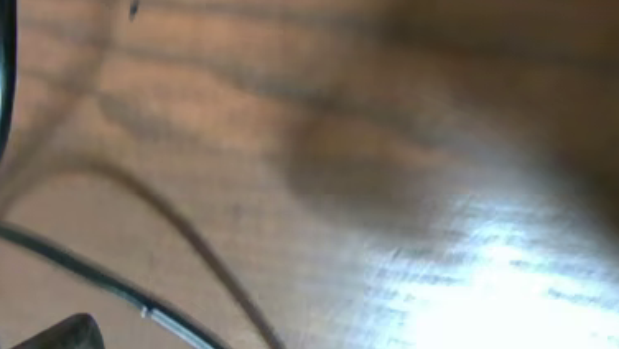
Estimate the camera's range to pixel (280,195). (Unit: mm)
133 mm

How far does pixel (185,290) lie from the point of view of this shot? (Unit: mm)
159 mm

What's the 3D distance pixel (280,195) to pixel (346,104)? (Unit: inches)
1 in

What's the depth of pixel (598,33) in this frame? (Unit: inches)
3 in

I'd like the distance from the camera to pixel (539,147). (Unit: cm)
10 cm

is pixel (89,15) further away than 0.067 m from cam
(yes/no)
yes

